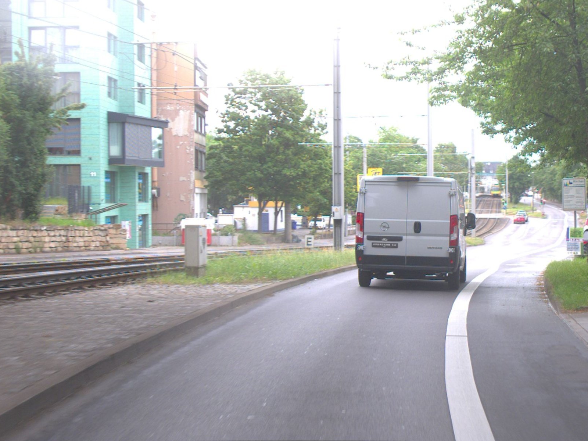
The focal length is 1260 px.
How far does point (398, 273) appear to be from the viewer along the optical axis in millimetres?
24754

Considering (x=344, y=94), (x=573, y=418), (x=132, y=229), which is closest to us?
(x=573, y=418)

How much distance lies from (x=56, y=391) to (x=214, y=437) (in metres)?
1.72

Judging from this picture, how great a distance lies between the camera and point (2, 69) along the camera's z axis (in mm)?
57660

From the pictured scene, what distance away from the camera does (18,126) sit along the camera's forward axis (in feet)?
184

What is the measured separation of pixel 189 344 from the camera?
44.0 feet

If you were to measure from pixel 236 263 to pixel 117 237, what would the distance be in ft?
137

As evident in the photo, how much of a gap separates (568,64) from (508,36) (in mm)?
1387

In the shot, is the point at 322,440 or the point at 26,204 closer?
the point at 322,440

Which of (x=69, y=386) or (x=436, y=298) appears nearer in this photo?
(x=69, y=386)

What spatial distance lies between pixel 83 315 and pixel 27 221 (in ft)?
141

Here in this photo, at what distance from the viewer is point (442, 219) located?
78.1 feet

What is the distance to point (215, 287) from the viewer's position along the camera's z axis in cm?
2192

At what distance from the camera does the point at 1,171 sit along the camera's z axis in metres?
55.7

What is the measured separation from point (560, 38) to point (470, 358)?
12.1 m

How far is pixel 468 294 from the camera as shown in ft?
74.4

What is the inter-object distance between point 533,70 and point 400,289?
546cm

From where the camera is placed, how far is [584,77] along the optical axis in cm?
2545

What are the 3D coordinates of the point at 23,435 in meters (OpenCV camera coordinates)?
(-1.73, 1.36, 8.03)

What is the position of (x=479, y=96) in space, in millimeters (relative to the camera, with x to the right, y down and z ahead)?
(3933, -2612, 26682)

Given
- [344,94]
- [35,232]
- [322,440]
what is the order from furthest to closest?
[35,232], [344,94], [322,440]

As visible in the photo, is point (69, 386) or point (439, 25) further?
point (439, 25)

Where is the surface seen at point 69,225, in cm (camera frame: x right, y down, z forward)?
(-1102, 22, 6166)
